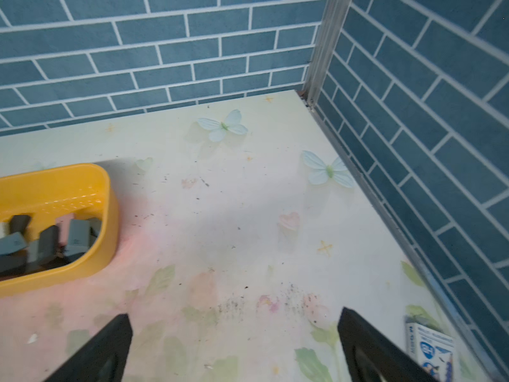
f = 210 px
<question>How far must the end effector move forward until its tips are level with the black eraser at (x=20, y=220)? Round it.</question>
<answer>Around 23cm to go.</answer>
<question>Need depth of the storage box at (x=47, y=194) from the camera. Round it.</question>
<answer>36cm or so.</answer>
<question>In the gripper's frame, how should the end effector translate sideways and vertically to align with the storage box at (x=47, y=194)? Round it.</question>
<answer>It's 31cm left and 7cm down in the gripper's frame.</answer>
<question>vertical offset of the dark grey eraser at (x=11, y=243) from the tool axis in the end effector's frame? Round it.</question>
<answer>Move the gripper 11cm down.</answer>
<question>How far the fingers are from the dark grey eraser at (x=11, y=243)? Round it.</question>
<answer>Around 39cm, I'd say.</answer>
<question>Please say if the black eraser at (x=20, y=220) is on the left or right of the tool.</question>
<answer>Confirmed: left.</answer>
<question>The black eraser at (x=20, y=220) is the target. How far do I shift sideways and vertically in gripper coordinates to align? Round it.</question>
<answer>The gripper should go 34cm left and 10cm down.</answer>
